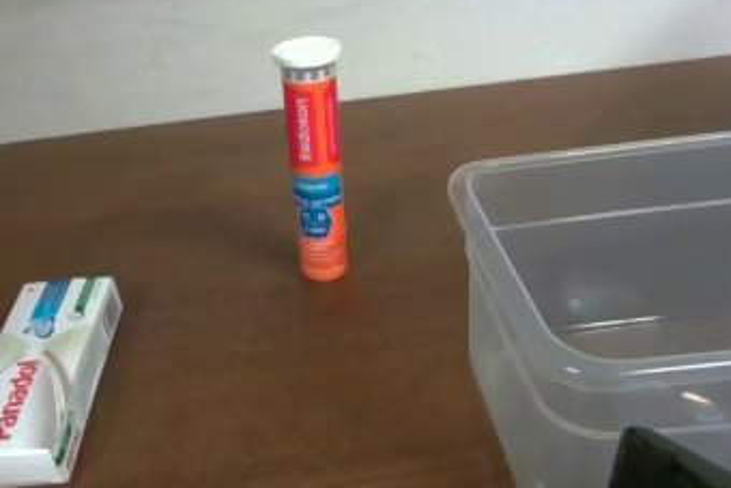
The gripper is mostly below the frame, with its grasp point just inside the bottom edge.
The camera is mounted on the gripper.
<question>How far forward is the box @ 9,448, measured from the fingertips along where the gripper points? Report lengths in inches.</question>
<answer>About 5.9 inches.</answer>
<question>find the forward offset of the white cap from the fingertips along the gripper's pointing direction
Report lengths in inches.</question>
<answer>About 10.8 inches.</answer>
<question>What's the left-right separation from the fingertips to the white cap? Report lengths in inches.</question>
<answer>0.6 inches right.</answer>
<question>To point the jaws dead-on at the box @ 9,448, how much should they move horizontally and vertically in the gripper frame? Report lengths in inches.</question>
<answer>4.4 inches left; 5.5 inches down.</answer>
